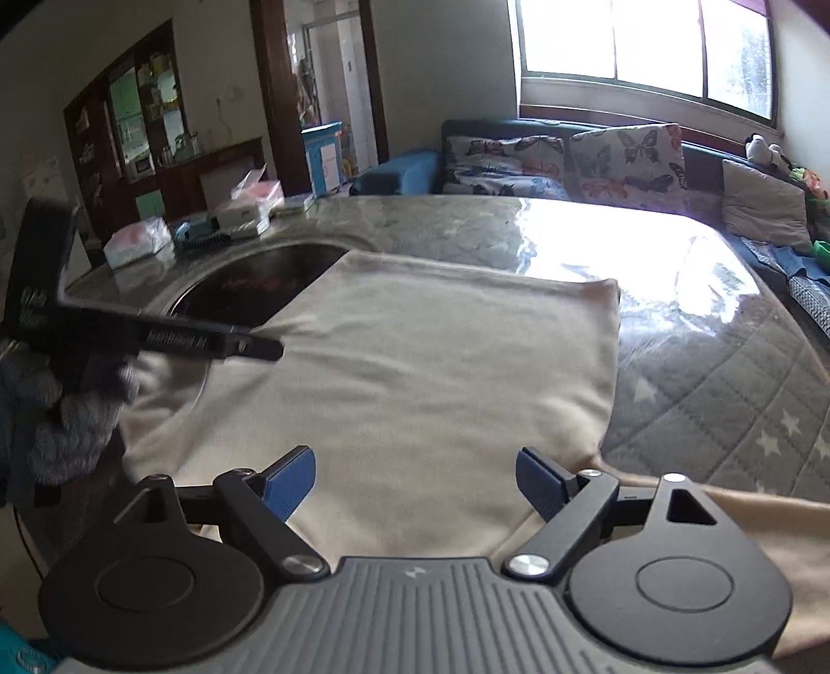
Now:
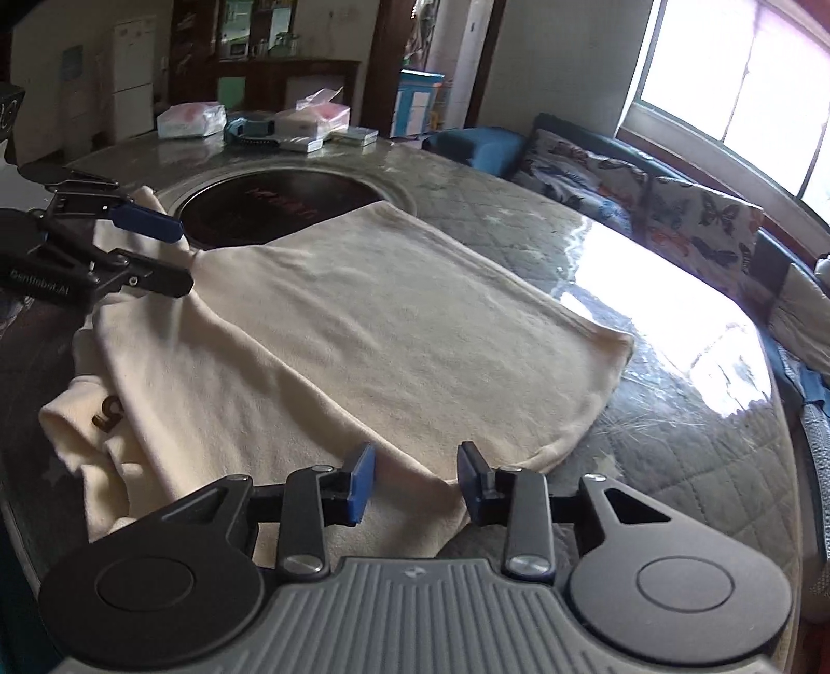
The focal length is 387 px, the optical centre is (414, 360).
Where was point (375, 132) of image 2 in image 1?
[310, 195]
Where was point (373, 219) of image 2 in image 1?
[349, 270]
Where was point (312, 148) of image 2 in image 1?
[261, 229]
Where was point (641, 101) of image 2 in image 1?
[530, 73]
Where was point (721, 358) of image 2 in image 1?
[697, 268]
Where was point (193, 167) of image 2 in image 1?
[157, 284]
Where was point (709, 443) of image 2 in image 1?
[716, 337]
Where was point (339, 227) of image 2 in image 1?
[324, 286]
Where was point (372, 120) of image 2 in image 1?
[293, 187]
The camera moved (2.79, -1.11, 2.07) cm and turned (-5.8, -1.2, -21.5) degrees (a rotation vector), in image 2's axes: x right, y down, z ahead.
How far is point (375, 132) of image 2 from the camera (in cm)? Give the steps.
Match in image 1: (310, 195)
Lens distortion: too large to triangulate
Estimated depth ~ 59.3 cm
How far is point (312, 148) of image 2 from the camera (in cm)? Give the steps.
Match in image 1: (261, 229)
Lens distortion: too large to triangulate
Estimated depth ~ 51.1 cm
